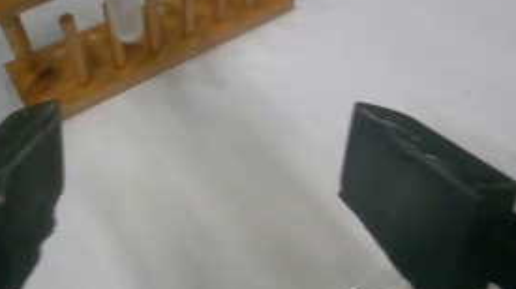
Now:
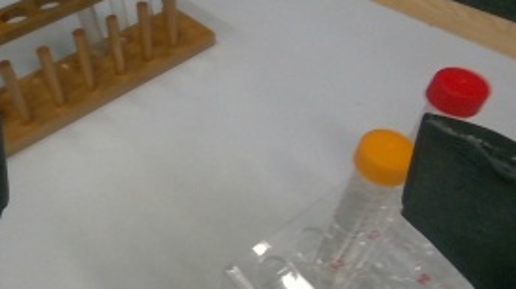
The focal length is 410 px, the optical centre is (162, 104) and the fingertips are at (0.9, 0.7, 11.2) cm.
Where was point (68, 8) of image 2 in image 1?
out of view
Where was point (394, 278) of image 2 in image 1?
out of view
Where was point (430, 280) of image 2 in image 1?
out of view
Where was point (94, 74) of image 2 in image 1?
[161, 35]
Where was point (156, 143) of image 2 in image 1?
[226, 119]
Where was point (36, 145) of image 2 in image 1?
[92, 110]
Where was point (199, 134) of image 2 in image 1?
[275, 113]
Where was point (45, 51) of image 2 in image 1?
[111, 6]
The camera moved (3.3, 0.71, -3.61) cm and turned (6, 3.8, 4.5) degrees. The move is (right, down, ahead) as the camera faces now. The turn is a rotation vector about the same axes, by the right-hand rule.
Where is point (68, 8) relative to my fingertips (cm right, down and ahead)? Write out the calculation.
Same point in image 1: out of view, so can't triangulate
Depth by eye ≈ 32.0 cm
Right of the camera = (x − centre x) × depth ÷ focal length = (68 − 162) × 32.0 ÷ 410 = -7.3 cm
Down from the camera = (y − centre y) × depth ÷ focal length = (8 − 104) × 32.0 ÷ 410 = -7.5 cm
Offset = (right, down, depth) − fingertips = (-7.3, -7.5, 32.0) − (0.9, 0.7, 11.2) = (-8.2, -8.2, 20.8) cm
Would the fingertips close on that exact spot? no
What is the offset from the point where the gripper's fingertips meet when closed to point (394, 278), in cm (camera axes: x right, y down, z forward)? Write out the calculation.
Same point in image 1: out of view, so can't triangulate
Depth by eye ≈ 17.1 cm
Right of the camera ≈ 9.8 cm
Down from the camera ≈ 7.4 cm
Offset = (right, down, depth) − fingertips = (9.8, 7.4, 17.1) − (0.9, 0.7, 11.2) = (8.9, 6.7, 5.9) cm
Would the fingertips close on that exact spot? no
